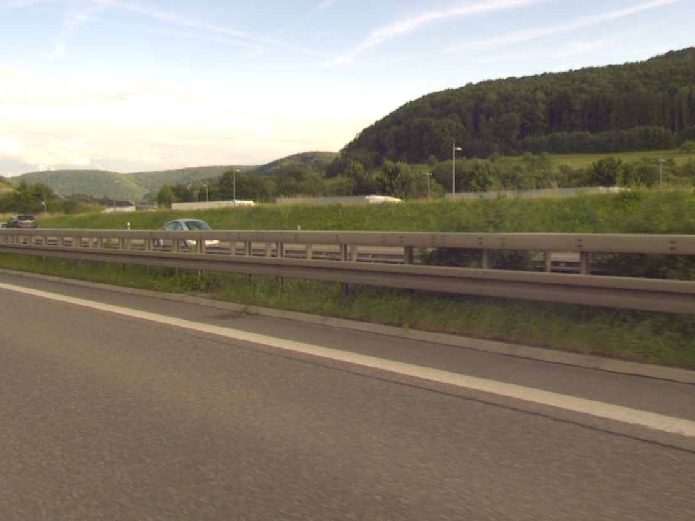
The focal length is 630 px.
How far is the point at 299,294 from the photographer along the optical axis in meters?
11.1

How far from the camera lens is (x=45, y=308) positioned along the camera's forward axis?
1180 centimetres

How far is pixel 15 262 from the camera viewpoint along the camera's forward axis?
20294mm

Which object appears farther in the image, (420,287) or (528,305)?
(420,287)

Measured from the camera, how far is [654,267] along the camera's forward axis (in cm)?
663

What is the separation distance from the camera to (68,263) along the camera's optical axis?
18255 millimetres

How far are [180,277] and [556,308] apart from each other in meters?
8.74

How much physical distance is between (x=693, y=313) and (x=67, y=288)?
45.3 ft

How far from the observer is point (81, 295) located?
13739mm

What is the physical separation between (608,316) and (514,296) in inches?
46.3

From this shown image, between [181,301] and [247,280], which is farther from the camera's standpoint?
[247,280]

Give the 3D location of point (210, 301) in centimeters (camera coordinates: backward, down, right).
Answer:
(-1133, 68, -233)

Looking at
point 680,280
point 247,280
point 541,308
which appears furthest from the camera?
point 247,280

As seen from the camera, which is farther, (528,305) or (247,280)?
(247,280)

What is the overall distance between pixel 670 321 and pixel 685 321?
0.17 meters

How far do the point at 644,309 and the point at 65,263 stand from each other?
16.6 meters

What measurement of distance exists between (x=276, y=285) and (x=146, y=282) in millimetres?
4444

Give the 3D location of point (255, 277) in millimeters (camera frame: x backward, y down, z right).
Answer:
(-10685, 250, -1485)

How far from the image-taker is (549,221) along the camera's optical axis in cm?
2996

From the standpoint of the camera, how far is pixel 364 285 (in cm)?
872

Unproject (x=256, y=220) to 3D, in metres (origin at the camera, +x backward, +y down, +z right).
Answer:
(-49.37, -3.02, -6.82)

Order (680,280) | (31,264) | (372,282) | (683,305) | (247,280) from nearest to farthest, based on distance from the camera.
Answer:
(683,305) < (680,280) < (372,282) < (247,280) < (31,264)

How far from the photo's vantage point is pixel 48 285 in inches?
639
